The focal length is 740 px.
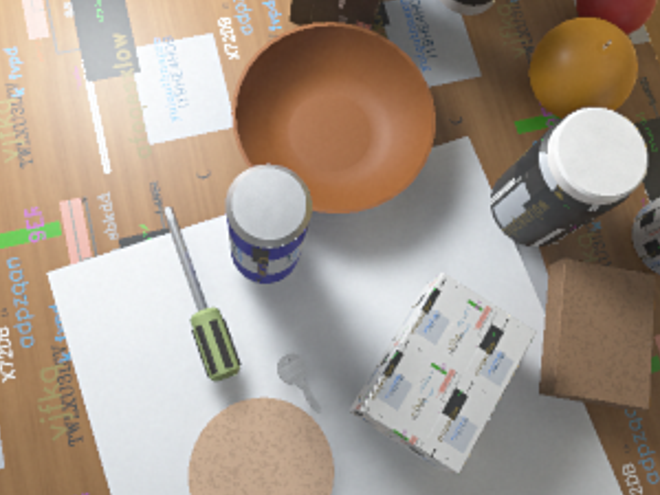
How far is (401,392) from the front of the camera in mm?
502

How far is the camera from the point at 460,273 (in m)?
0.592

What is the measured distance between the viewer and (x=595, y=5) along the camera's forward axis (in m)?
0.611

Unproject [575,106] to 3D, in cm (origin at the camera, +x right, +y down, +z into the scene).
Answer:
(19.2, -11.0, 58.0)

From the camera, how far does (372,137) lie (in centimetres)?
60.5

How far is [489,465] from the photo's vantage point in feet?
1.843

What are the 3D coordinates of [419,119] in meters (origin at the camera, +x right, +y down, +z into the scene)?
(0.071, -0.101, 0.586)

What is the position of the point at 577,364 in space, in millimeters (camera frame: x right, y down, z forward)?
(183, 86, 553)

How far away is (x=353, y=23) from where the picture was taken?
593 millimetres

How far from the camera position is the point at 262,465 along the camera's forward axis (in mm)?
541

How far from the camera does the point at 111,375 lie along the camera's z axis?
548 mm

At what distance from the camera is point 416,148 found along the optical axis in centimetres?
58.0

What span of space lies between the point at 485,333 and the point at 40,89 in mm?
393
